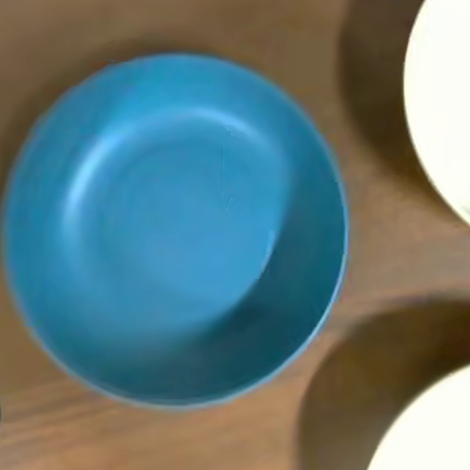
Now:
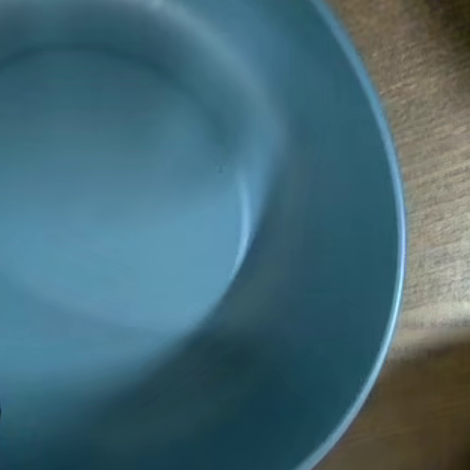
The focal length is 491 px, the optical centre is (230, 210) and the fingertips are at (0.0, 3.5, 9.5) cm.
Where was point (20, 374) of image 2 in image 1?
[140, 328]
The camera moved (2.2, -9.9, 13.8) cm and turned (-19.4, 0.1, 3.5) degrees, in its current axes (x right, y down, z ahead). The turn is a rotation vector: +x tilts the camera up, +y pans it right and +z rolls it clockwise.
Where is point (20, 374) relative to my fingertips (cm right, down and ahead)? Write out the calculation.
In image 1: (140, 328)
Lens distortion: small
Corrected for the turn = (140, 328) rotated by (19.4, -0.1, -3.5) degrees = (143, 165)
Disparity in y = 165 − 374 = -209 px
Pixels from centre = 165 − 210 = -45 px
Depth = (focal length × move down − pixels from centre × move ahead) / disparity = (491 × (-9.9) − (-45) × 13.8) / (-209) = (-4860.9 − (-621)) / (-209) = -4239.9 / (-209) = 20.3 cm
Right of the camera = (x − centre x) × depth / focal length = (20 − 230) × 20.3 / 491 = -8.7 cm
Down from the camera = (y − centre y) × depth / focal length = (374 − 210) × 20.3 / 491 = 6.8 cm
From the fingertips = (right, down, depth) − fingertips = (-8.7, 6.8, 20.3) − (0.0, 3.5, 9.5) = (-8.7, 3.3, 10.8) cm
If I closed now, would that point be between the fingertips? no
